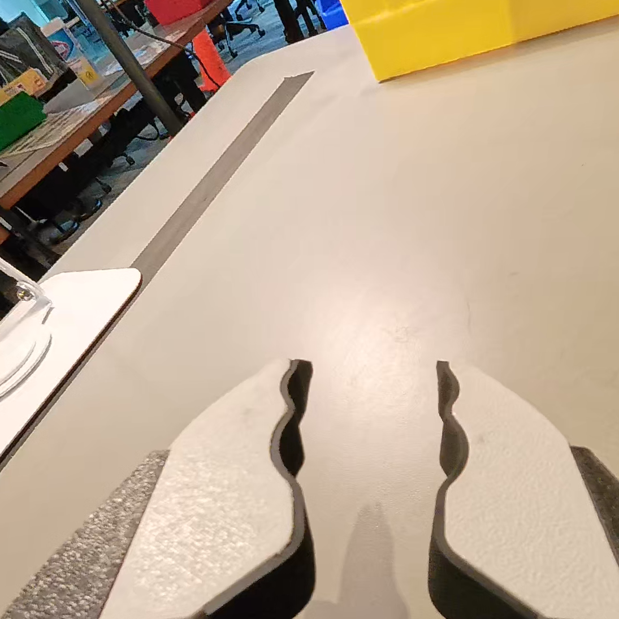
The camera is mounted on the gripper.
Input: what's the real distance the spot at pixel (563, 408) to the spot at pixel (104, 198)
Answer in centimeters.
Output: That's roughly 423.9 centimeters.
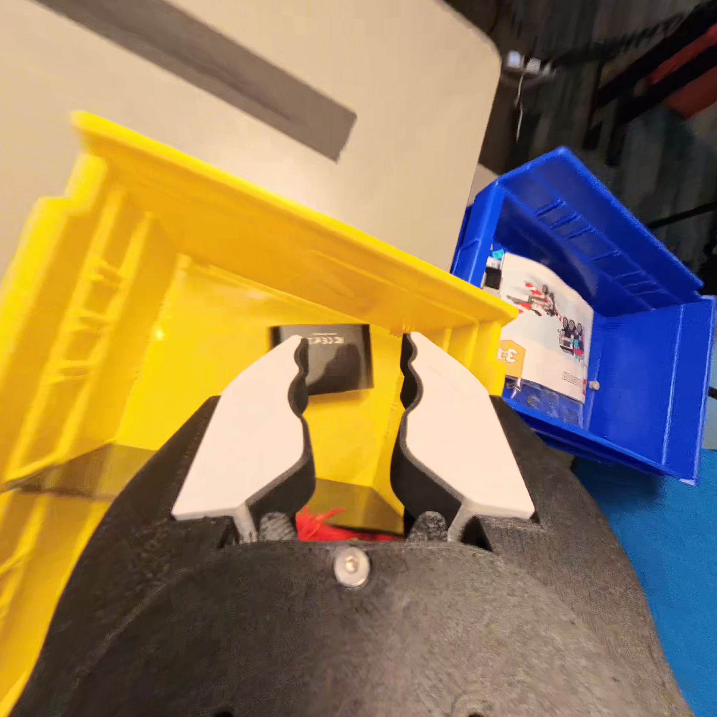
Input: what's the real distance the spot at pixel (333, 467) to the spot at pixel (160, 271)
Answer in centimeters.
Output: That's roughly 18.0 centimeters.
